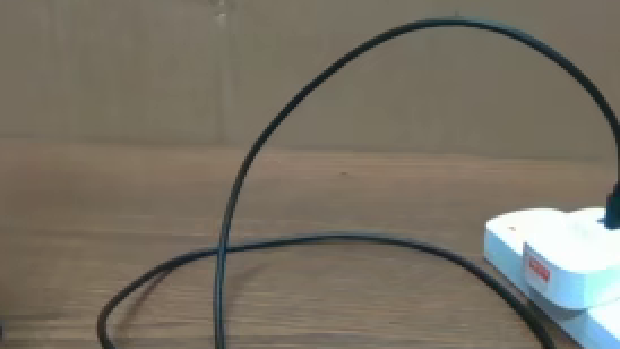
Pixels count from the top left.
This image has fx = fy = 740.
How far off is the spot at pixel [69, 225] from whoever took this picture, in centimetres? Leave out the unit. 52.5
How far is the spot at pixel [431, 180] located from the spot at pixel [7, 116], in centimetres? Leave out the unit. 39.0
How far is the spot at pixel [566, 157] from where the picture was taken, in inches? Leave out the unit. 24.1
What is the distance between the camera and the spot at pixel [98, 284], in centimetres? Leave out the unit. 45.7
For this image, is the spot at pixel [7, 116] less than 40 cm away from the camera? No.
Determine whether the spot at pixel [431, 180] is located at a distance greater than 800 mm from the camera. No.
